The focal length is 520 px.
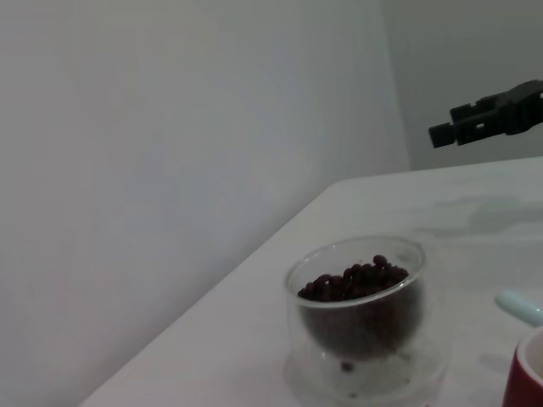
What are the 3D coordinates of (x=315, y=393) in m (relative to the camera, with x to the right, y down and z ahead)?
(0.031, 0.120, 0.331)

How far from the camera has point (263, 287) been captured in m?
0.492

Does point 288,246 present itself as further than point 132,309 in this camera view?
Yes

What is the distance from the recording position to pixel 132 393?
1.277 ft

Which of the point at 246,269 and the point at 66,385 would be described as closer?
the point at 66,385

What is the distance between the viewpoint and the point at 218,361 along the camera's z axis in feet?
1.300

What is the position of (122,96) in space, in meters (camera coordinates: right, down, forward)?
(-0.126, -0.097, 0.458)

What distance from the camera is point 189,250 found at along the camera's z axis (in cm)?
52.9

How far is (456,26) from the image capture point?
2.738 feet

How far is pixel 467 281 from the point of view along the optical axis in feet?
1.332

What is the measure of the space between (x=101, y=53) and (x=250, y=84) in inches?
8.18

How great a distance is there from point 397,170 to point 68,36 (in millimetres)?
680

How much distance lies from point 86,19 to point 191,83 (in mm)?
127

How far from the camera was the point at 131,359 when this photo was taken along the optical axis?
464 millimetres

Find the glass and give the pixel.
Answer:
(361, 318)

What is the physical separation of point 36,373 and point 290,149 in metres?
0.405

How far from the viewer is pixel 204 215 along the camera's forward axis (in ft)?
1.790

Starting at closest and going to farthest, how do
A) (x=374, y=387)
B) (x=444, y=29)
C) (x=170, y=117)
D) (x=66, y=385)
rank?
(x=374, y=387) < (x=66, y=385) < (x=170, y=117) < (x=444, y=29)
